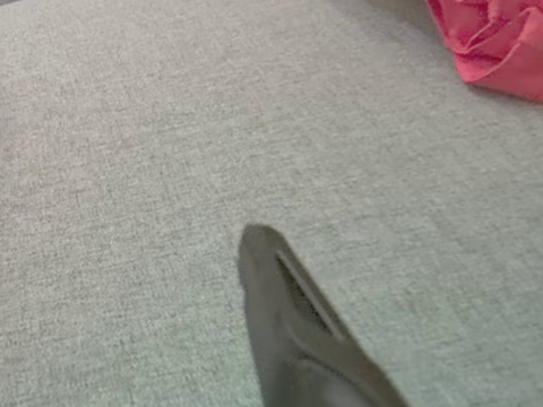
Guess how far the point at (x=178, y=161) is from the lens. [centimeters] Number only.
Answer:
21.3
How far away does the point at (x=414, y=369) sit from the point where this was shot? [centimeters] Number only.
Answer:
16.0
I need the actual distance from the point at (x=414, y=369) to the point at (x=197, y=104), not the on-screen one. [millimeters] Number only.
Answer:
121
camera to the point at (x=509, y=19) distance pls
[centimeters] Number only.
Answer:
23.3
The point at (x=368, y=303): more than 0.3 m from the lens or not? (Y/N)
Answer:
N.
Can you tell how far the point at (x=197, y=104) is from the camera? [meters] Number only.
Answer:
0.237
